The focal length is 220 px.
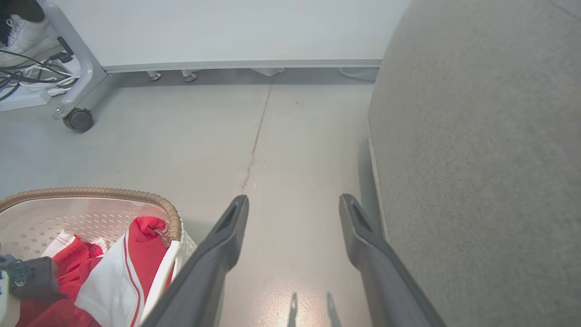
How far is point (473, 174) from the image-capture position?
12.5 cm

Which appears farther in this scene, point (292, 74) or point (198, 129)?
point (292, 74)

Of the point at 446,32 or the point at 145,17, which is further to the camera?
the point at 145,17

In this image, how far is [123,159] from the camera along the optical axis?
49.9cm

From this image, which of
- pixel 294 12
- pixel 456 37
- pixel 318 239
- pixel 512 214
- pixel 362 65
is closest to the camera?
pixel 512 214

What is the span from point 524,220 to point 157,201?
304 millimetres

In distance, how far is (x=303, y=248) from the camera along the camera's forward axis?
35.6 cm

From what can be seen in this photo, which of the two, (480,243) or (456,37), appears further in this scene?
(456,37)

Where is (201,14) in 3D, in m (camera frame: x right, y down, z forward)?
(-0.191, -0.326, 0.488)

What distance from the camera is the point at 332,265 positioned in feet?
1.107

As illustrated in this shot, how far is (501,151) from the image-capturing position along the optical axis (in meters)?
0.110

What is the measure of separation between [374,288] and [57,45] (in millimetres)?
1428

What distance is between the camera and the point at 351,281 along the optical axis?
322mm

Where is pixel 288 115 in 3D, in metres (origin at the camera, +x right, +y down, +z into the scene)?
(0.001, -0.114, 0.552)

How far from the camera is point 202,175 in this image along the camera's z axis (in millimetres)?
459

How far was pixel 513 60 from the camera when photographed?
11.4 cm

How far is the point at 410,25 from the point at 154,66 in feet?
2.032

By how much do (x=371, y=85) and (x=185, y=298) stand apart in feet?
2.145

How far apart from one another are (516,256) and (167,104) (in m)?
0.699

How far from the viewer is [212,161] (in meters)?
0.479

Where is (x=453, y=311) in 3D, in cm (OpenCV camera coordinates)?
(10.1, 9.2, 13.2)

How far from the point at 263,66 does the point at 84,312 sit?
574mm

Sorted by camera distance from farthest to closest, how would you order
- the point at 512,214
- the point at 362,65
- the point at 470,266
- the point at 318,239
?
1. the point at 362,65
2. the point at 318,239
3. the point at 470,266
4. the point at 512,214
